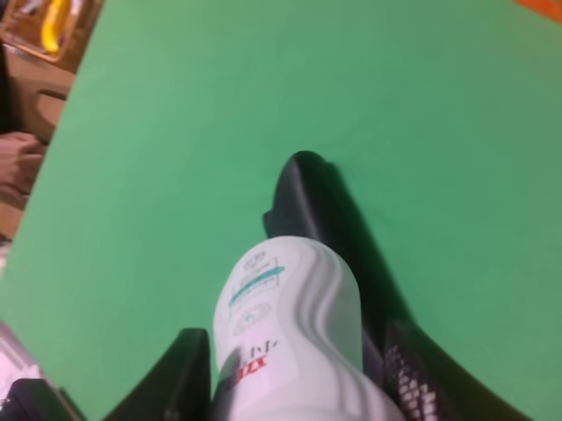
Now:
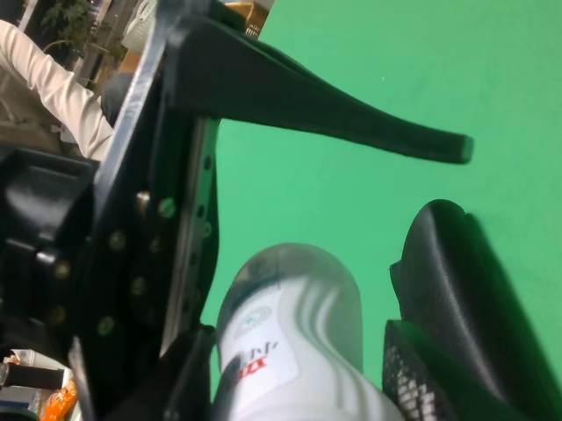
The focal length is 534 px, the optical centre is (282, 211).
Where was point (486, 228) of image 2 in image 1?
[344, 176]
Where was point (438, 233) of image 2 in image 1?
[304, 183]
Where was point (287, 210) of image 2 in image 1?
[159, 165]
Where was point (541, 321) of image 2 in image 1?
[391, 255]
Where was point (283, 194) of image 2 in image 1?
[153, 148]
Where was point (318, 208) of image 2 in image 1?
[190, 162]
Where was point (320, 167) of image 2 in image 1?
[190, 121]
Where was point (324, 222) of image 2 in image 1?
[197, 176]
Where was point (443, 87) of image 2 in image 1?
[304, 41]
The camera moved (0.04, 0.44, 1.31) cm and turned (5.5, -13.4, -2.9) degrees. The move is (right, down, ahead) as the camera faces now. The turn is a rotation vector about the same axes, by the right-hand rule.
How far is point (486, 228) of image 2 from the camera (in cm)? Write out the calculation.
Match in image 1: (344, 176)
Lens distortion: small
Corrected for the turn = (344, 176) rotated by (-5.5, 13.4, 2.9) degrees = (477, 234)
Disparity in x = 477 - 486 = -9 px, too small to triangulate
Estimated depth ~ 35.4 cm
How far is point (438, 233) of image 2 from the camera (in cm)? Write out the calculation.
Match in image 1: (304, 183)
Lens distortion: small
Corrected for the turn = (304, 183) rotated by (-5.5, 13.4, 2.9) degrees = (433, 239)
Disparity in y = 239 - 233 = 6 px, too small to triangulate
Estimated depth ~ 35.4 cm
